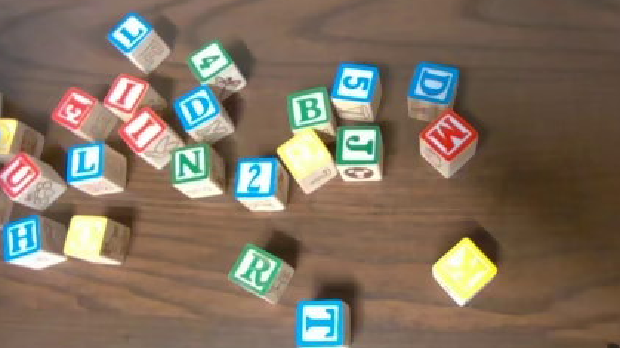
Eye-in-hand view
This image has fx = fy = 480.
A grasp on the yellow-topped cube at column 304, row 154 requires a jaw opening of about 30 mm.
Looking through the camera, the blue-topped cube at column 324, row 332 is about 308 mm away.
